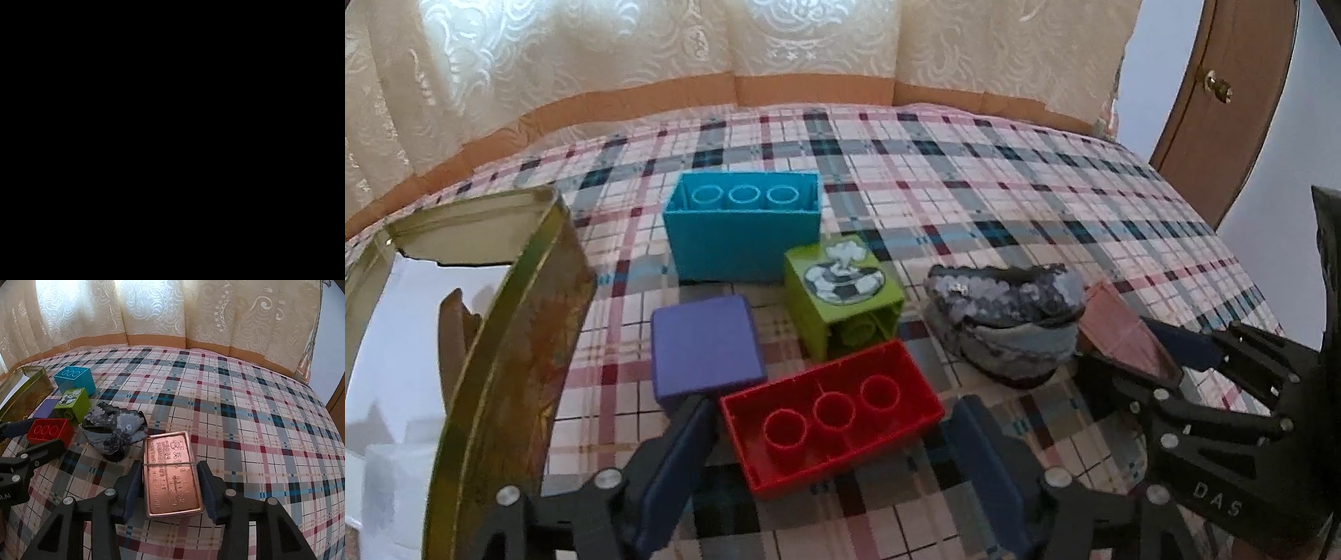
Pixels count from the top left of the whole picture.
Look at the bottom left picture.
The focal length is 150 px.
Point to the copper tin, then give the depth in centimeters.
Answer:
[173,474], 10.4 centimeters

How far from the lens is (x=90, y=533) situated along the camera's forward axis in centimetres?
7.8

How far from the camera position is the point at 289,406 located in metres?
0.20

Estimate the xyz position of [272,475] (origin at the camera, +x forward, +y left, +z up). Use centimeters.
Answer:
(12.1, -10.7, -5.8)

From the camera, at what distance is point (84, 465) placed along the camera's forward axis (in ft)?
0.40

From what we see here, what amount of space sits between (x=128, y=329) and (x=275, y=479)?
400 millimetres

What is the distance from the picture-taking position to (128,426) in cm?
11.3

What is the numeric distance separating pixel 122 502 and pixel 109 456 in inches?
2.77

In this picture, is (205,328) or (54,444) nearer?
(54,444)

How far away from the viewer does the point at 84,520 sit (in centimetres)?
5.7

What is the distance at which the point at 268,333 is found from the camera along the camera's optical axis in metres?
0.23

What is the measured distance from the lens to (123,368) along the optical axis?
0.25 metres

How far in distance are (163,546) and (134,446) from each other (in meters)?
0.10

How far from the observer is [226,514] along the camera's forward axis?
2.40 inches

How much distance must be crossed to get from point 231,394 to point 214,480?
0.515 ft

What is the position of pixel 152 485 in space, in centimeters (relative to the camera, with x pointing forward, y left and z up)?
(9.8, 1.4, -4.8)

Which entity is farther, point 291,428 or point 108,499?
point 291,428

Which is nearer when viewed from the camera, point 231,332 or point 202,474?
point 202,474
